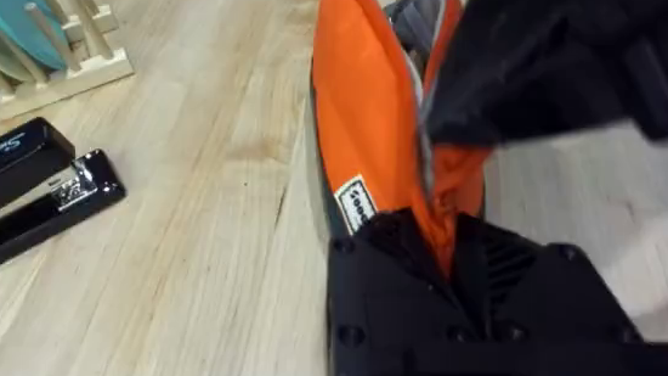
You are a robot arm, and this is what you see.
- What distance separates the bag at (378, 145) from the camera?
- It's roughly 19.4 cm from the lens.
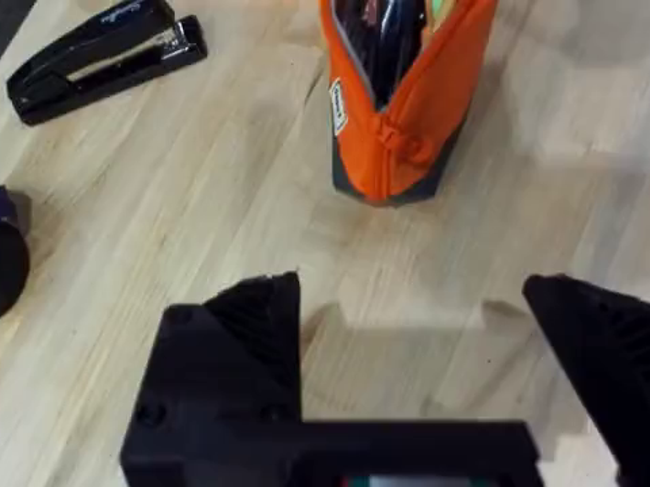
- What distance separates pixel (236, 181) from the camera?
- It's roughly 39.7 cm from the lens.
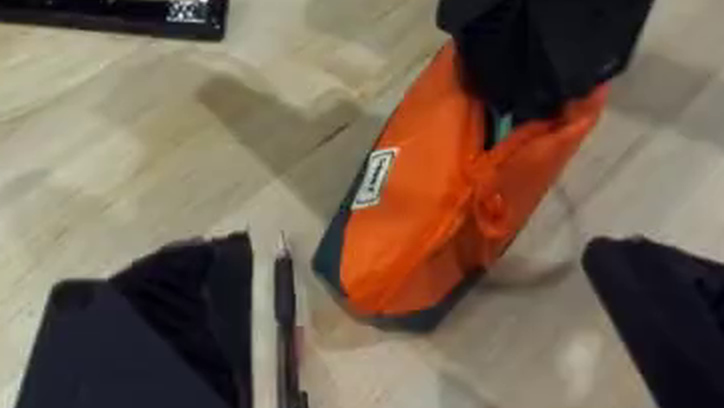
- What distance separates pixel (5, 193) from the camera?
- It's roughly 41.0 cm from the lens.
